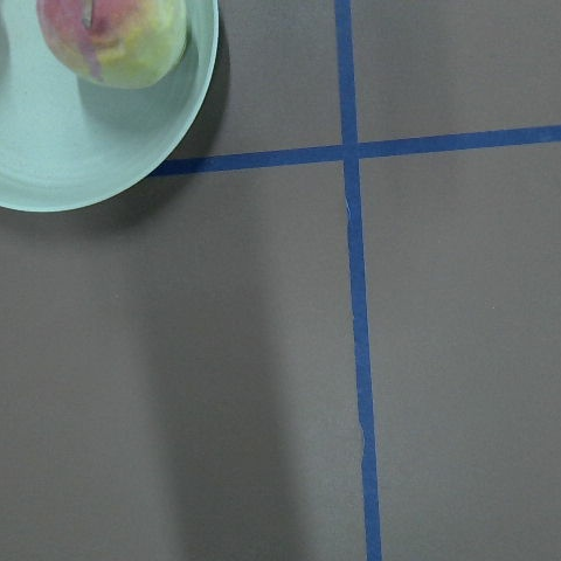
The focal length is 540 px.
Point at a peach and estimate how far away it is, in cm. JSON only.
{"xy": [117, 35], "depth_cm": 29.2}
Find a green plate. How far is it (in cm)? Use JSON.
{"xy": [34, 153], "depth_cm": 36.6}
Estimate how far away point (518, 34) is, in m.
0.336
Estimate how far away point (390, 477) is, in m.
0.368
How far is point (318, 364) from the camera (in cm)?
36.6
